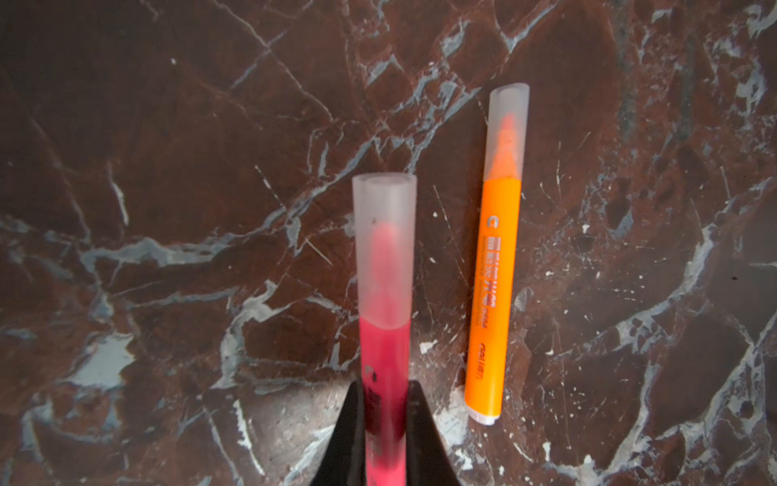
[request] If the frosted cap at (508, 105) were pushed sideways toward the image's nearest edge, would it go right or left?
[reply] Right.
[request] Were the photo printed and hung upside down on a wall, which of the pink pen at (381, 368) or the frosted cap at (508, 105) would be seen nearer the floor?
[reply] The frosted cap.
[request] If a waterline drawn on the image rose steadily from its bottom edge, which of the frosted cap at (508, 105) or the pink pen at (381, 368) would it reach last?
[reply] The frosted cap.
